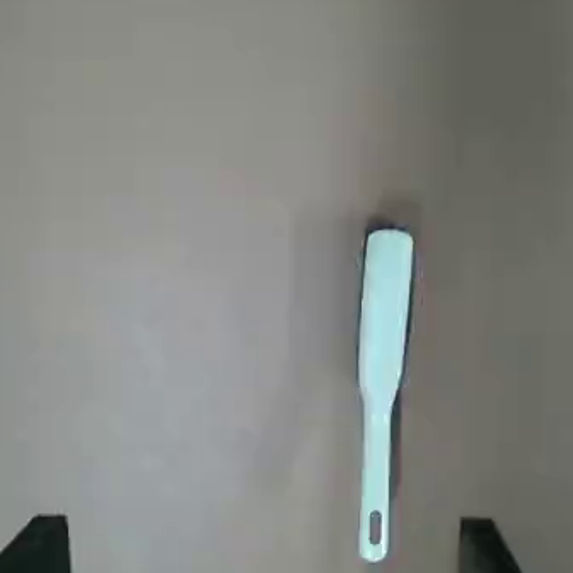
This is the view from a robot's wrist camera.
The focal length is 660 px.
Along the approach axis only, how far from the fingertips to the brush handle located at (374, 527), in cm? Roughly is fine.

37

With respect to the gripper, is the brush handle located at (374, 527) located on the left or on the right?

right

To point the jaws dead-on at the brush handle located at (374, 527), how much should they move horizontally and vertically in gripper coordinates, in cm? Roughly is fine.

right: 6, down: 17

